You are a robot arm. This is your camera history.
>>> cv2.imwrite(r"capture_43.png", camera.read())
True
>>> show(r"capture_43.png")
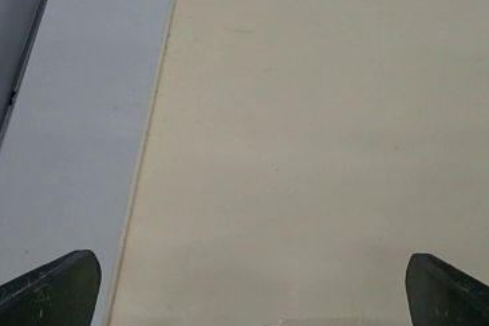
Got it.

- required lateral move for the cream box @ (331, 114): right
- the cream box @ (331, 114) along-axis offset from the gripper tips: 4in
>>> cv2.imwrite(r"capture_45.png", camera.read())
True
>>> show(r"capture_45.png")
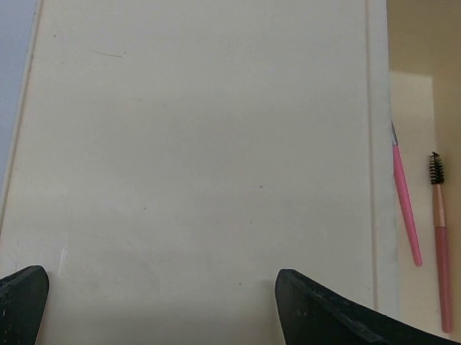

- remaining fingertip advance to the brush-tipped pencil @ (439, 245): 3in
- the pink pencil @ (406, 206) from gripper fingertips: 7in
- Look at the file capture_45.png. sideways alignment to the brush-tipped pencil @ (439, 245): right: 7in
